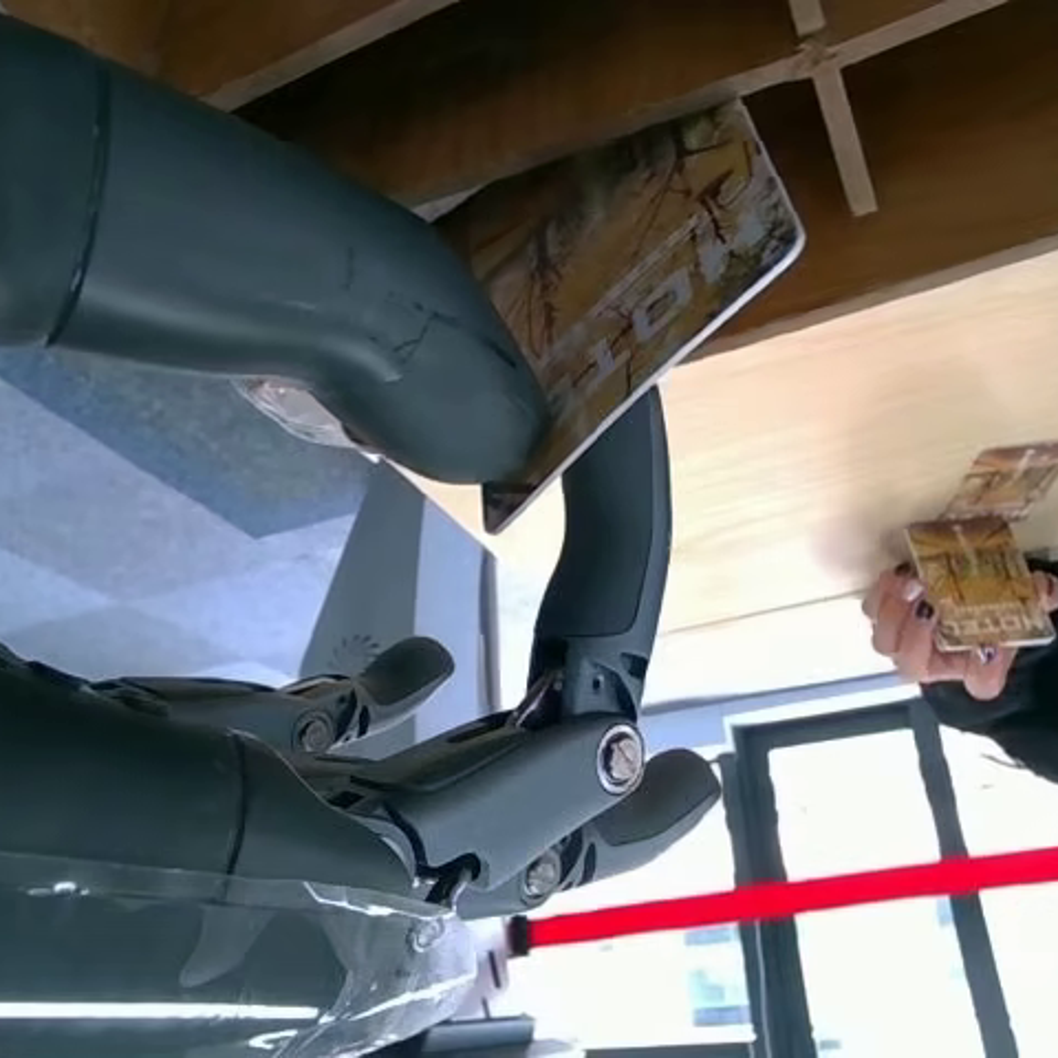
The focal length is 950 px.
How far should the jaws open to grab the card located at (968, 560) in inches? Round it. Answer in JSON.
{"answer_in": 2}
